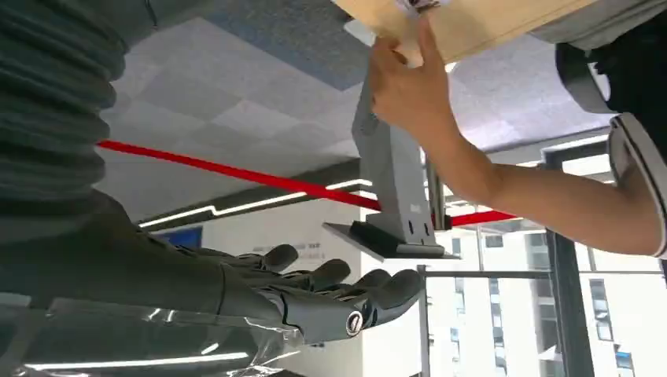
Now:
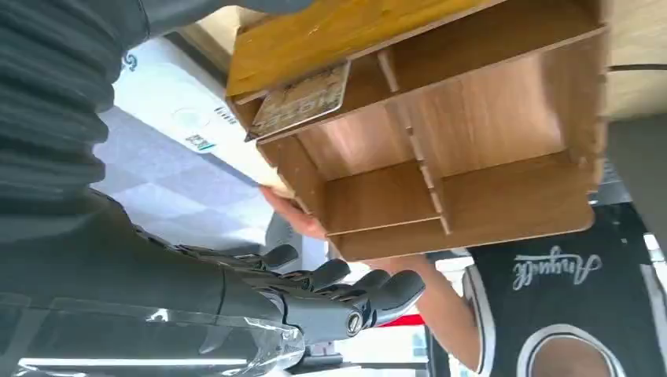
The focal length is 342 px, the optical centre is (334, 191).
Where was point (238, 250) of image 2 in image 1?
[340, 166]
